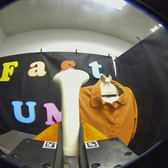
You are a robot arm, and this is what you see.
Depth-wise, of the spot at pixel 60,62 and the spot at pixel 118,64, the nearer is the spot at pixel 60,62.
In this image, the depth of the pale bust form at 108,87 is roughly 43 centimeters.
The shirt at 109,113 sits 36 centimeters from the camera.
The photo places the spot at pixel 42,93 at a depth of 79 centimeters.
